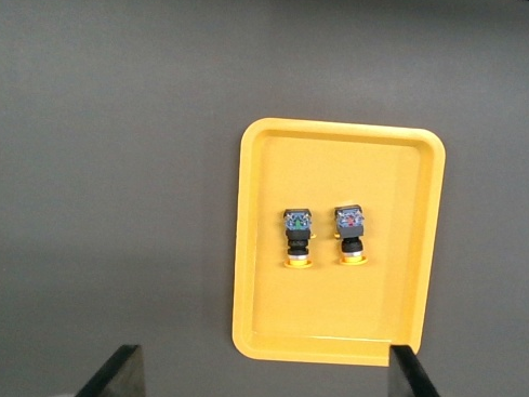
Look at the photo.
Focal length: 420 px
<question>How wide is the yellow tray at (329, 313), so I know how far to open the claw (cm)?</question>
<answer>26.4 centimetres</answer>
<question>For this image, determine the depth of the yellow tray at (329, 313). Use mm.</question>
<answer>609 millimetres</answer>
